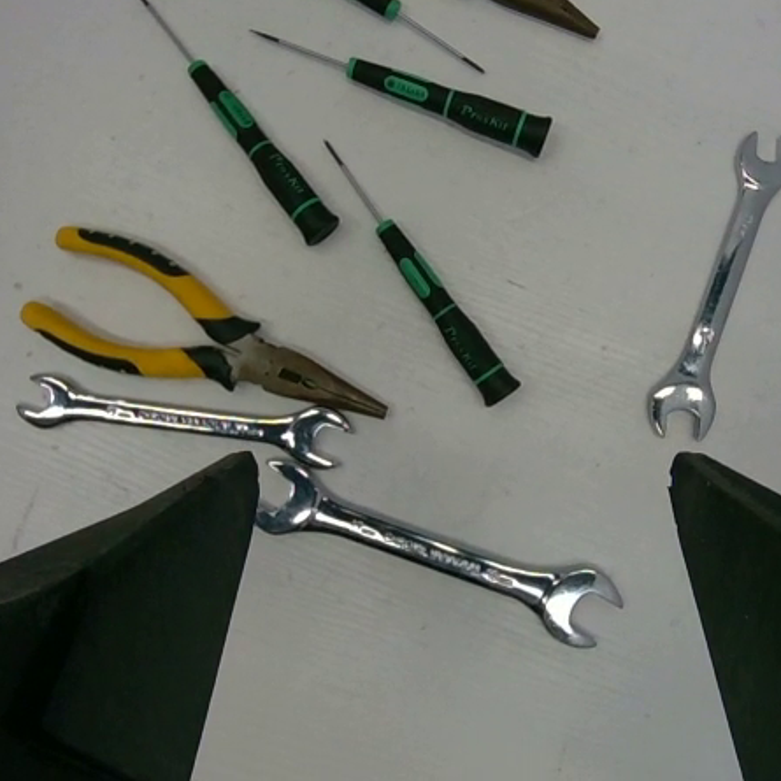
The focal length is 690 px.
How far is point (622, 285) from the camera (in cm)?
33.1
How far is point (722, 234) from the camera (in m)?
0.335
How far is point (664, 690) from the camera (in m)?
0.329
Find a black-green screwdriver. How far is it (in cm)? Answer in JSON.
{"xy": [487, 118], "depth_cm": 31.3}
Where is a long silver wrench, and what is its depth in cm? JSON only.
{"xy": [295, 430], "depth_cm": 31.5}
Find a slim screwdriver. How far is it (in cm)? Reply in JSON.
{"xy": [464, 337], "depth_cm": 31.1}
